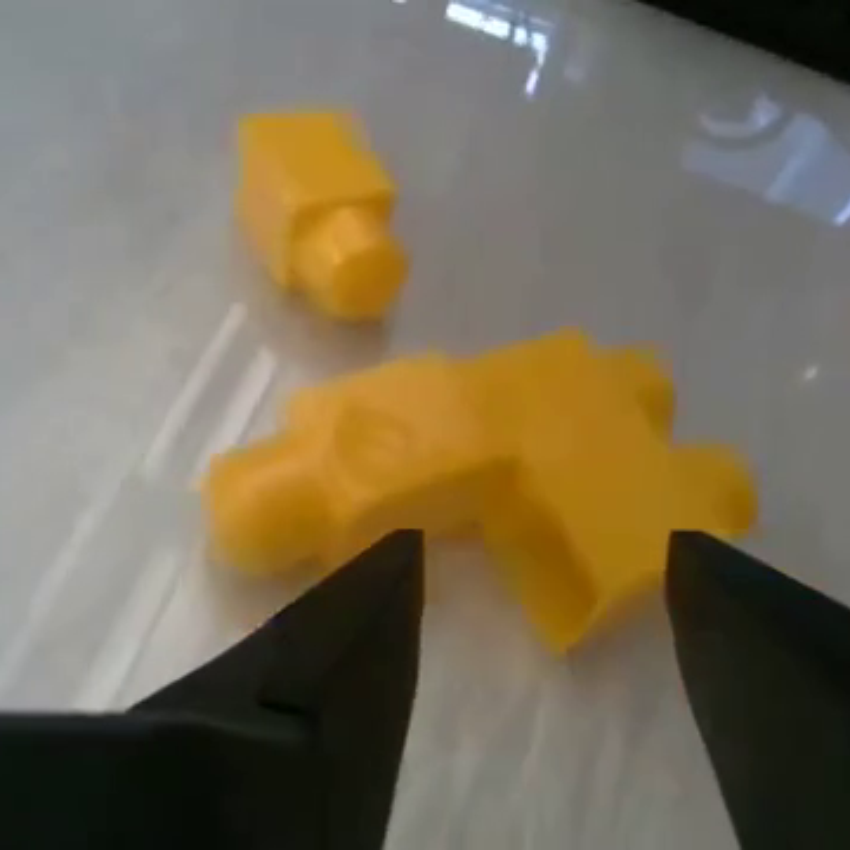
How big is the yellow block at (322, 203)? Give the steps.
Physical size ≈ 5.6 cm
Opposite edges: (322, 112), (322, 310)
Apparent size = 310 − 112 = 198 px
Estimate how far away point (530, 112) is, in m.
0.305
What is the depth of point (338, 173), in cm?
20.0
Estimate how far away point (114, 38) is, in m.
0.266
